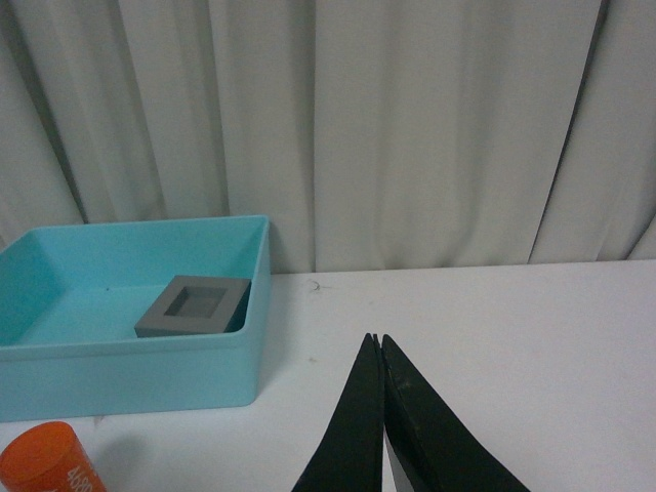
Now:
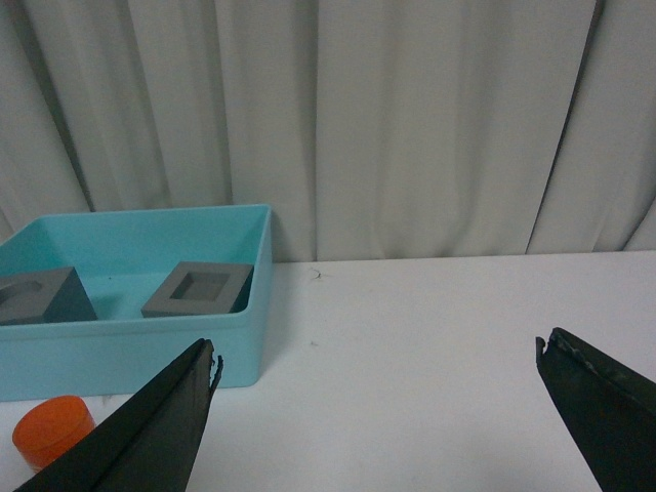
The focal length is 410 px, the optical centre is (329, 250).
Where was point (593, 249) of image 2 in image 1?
[597, 258]
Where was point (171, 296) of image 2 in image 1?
[166, 313]
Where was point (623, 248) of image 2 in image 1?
[627, 257]
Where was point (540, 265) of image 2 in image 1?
[543, 275]
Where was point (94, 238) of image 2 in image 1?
[88, 250]
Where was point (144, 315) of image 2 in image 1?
[137, 333]
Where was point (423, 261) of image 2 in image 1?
[424, 272]
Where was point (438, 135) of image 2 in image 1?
[438, 145]
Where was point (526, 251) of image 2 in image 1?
[528, 261]
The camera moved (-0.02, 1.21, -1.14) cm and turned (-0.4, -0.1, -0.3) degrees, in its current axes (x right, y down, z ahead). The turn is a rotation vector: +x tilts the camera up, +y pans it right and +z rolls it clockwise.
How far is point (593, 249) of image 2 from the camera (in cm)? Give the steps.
In image 1: (597, 258)
Lens distortion: small
Without the rotation = (597, 258) rotated by (0.4, 0.1, 0.3) degrees = (598, 257)
Disparity in y = 257 − 249 = 8 px, too small to triangulate
Depth ≈ 62.4 cm
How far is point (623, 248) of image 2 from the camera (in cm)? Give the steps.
In image 1: (627, 257)
Lens distortion: small
Without the rotation = (627, 257) rotated by (0.4, 0.1, 0.3) degrees = (628, 256)
Disparity in y = 256 − 248 = 8 px, too small to triangulate
Depth ≈ 62.8 cm
